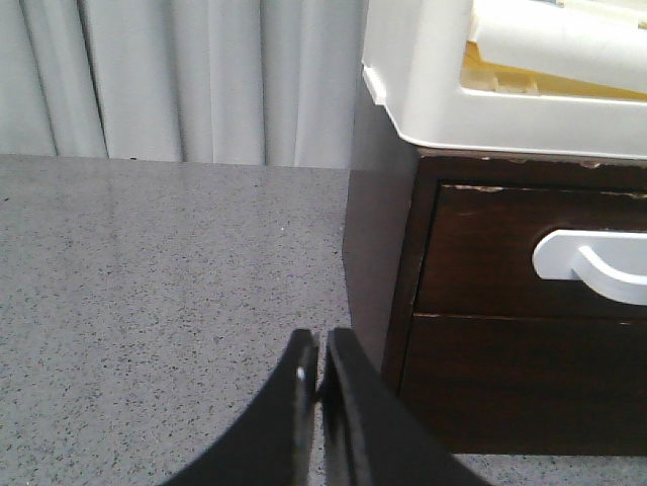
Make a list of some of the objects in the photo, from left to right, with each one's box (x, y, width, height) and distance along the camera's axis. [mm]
- white curtain: [0, 0, 366, 167], 691 mm
- dark wood cabinet: [344, 93, 303, 362], 280 mm

